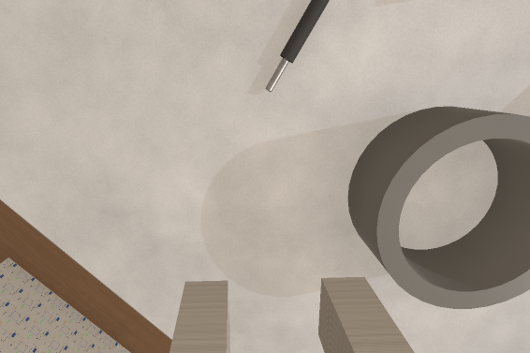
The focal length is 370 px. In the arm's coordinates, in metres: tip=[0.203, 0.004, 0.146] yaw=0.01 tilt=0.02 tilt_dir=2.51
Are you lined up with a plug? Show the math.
Plug: pixel (302, 30)
Where the gripper would land: (254, 186)
Offset right in the picture: about 0.024 m
Offset up in the picture: about 0.082 m
Picture right, in the arm's axes = (cos(yaw), sin(yaw)) = (cos(0.01), sin(0.01)) = (1.000, 0.010)
Picture up, in the arm's axes = (-sin(yaw), cos(yaw)) = (-0.010, 1.000)
Move = offset right * picture right + offset up * picture up = 0.024 * (1.000, 0.010) + 0.082 * (-0.010, 1.000) = (0.023, 0.082) m
New position = tip + move = (0.203, 0.004) + (0.023, 0.082) = (0.226, 0.086) m
Distance to move = sqrt(0.023^2 + 0.082^2) = 0.085 m
Lined up (within 0.02 m)? 0.085 >= 0.02, so no
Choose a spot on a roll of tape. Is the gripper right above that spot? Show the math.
Roll of tape: pixel (478, 253)
Where the gripper would land: (254, 186)
Offset right in the picture: about 0.125 m
Offset up in the picture: about -0.037 m
Picture right, in the arm's axes = (cos(yaw), sin(yaw)) = (cos(0.01), sin(0.01)) = (1.000, 0.010)
Picture up, in the arm's axes = (-sin(yaw), cos(yaw)) = (-0.010, 1.000)
Move = offset right * picture right + offset up * picture up = 0.125 * (1.000, 0.010) + (-0.037) * (-0.010, 1.000) = (0.125, -0.036) m
New position = tip + move = (0.203, 0.004) + (0.125, -0.036) = (0.328, -0.032) m
Distance to move = sqrt(0.125^2 + (-0.036)^2) = 0.130 m
Lined up (within 0.02 m)? 0.130 >= 0.02, so no
